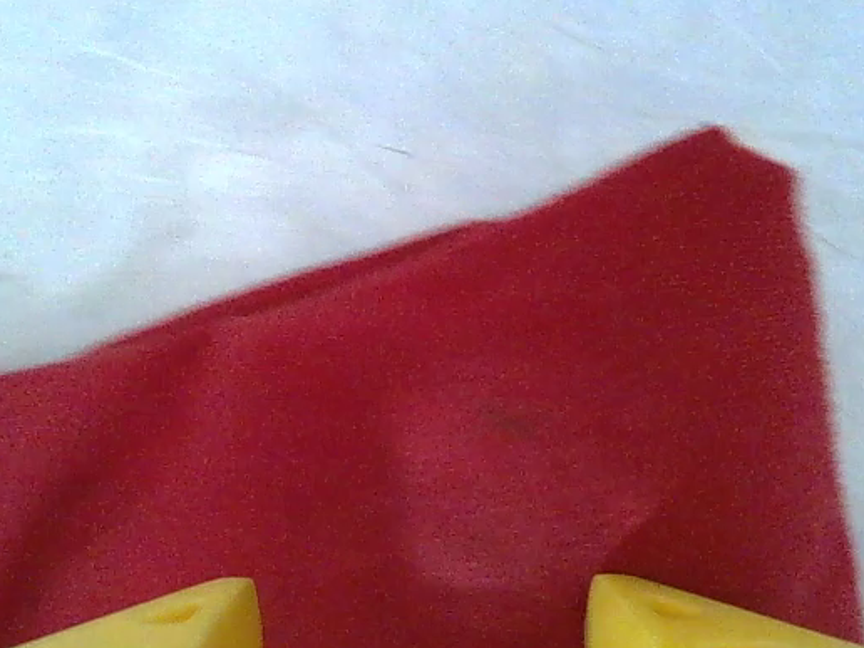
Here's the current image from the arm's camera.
how far to strafe and how far to raise or lower to aim at the shirt seen at (519, 412)
18 mm right, then 12 mm up.
Along the gripper's pointing direction, would the shirt seen at (519, 412) lie beyond a 74 mm advance?
A. No B. Yes
A.
